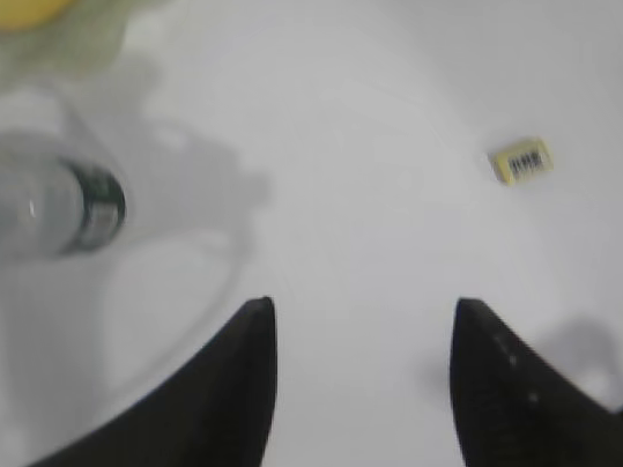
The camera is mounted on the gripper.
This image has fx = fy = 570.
Is the yellow eraser at <526, 158> on the gripper's right or left side? -> right
hmm, the bottle... left of my hand or right? -> left
How much more must the gripper move forward for its fingers to be level with the bottle, in cm? Roughly is fine. -> around 15 cm
